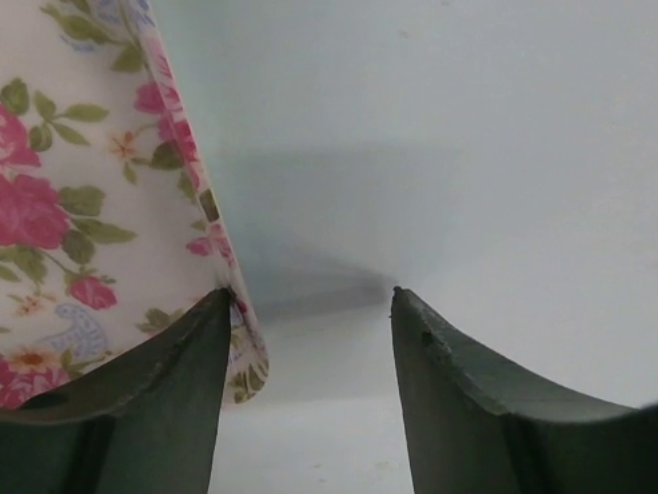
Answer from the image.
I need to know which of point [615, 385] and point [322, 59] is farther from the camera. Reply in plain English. Between point [615, 385] and point [322, 59], the one lying at greater depth is point [615, 385].
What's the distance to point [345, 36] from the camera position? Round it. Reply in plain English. The distance from the camera to point [345, 36] is 4 in.
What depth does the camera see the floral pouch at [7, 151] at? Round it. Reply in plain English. The camera depth at the floral pouch at [7, 151] is 5 in.
